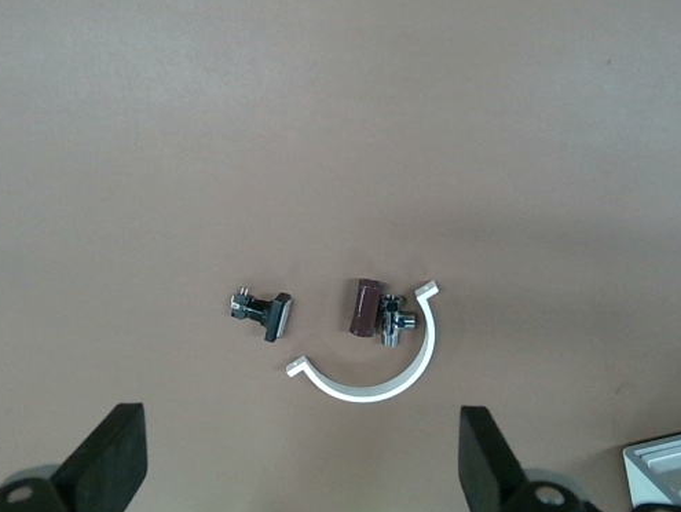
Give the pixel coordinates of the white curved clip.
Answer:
(406, 380)
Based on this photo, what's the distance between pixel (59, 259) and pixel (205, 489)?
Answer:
Best guess: 333 mm.
